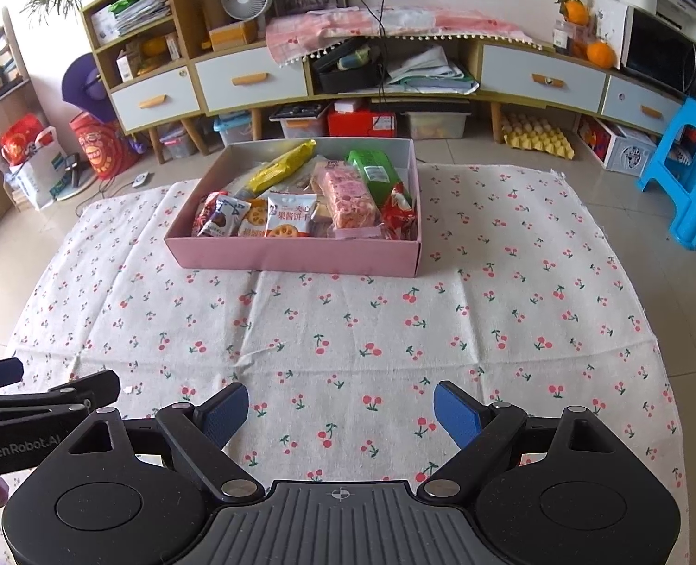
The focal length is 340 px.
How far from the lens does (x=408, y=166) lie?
1.397 feet

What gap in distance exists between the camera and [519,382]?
0.784 feet

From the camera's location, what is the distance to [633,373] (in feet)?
0.719

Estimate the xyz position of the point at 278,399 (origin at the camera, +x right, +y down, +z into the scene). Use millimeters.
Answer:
(-53, 89, 249)

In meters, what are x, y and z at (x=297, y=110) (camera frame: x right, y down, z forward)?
(-0.168, -0.583, 1.060)

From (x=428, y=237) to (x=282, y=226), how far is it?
14.8 centimetres

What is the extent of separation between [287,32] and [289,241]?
0.921 meters

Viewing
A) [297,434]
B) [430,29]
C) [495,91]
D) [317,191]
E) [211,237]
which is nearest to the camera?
[297,434]

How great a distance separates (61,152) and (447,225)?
187.9cm

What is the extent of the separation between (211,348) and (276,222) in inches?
5.25

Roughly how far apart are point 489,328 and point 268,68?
103.2cm

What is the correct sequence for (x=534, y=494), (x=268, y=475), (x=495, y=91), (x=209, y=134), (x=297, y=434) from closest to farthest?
(x=534, y=494), (x=268, y=475), (x=297, y=434), (x=495, y=91), (x=209, y=134)

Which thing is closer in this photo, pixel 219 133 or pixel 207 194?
pixel 207 194

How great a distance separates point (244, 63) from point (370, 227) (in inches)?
37.55

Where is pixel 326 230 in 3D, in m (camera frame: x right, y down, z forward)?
(-0.021, -0.050, 0.331)

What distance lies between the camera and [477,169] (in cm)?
42.8

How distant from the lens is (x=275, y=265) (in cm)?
32.6

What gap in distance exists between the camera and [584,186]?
0.928 m

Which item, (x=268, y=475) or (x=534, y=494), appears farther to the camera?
(x=268, y=475)

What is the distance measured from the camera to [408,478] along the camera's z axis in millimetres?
203

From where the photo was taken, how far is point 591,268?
296mm

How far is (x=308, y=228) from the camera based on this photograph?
0.324 meters

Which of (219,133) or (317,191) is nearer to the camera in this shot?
(317,191)
